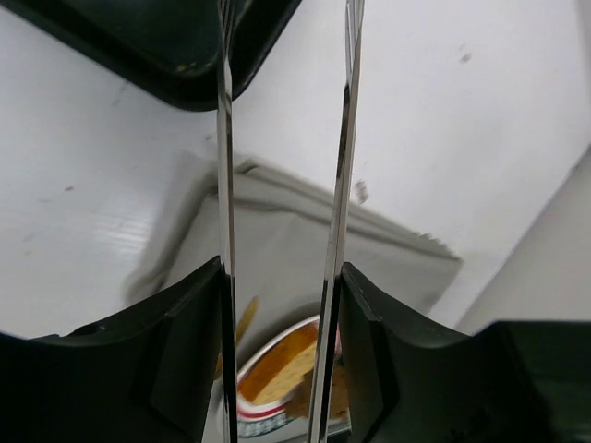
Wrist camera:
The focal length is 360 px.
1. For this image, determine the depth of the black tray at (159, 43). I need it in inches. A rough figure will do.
8 in
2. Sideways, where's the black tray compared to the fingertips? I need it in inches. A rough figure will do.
3 in to the left
